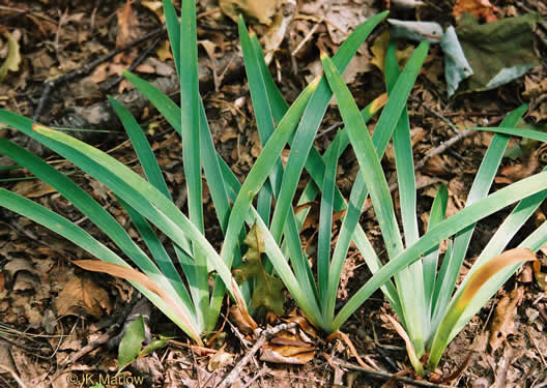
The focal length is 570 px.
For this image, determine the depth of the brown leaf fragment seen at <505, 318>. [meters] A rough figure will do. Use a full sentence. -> The z-distance from the camera to the brown leaf fragment seen at <505, 318> is 0.48 meters.
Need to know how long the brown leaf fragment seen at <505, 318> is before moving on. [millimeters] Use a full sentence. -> The real-world length of the brown leaf fragment seen at <505, 318> comes to approximately 59 millimeters.
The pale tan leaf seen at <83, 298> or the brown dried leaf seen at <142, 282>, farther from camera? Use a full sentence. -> When the pale tan leaf seen at <83, 298> and the brown dried leaf seen at <142, 282> are compared by camera distance, the farther is the pale tan leaf.
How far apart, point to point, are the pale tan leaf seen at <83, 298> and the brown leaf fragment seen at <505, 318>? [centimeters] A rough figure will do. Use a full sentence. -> The distance of the pale tan leaf seen at <83, 298> from the brown leaf fragment seen at <505, 318> is about 36 centimeters.
